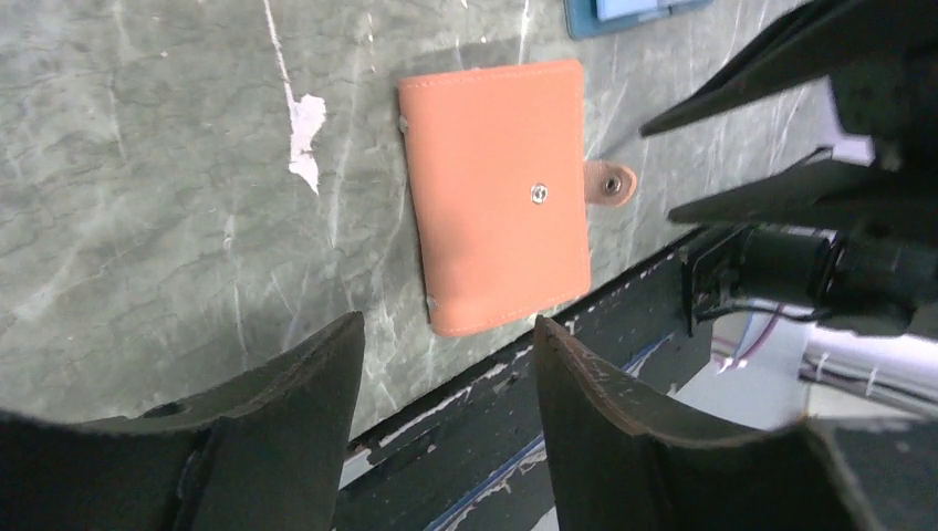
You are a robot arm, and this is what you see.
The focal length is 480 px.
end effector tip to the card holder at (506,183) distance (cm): 7.4
